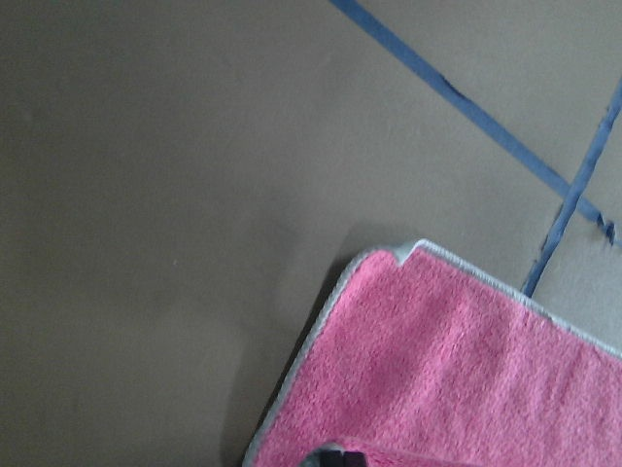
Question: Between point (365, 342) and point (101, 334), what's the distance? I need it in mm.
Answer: About 127 millimeters.

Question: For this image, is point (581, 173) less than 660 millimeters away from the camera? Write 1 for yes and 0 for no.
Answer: 1

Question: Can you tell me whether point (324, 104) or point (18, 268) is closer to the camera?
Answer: Point (18, 268).

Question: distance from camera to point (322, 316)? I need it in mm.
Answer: About 225 millimeters.

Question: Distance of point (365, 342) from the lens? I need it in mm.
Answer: About 235 millimeters.

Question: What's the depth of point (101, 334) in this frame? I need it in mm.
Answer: About 200 millimeters.

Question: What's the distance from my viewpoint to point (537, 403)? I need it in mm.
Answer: About 266 millimeters.

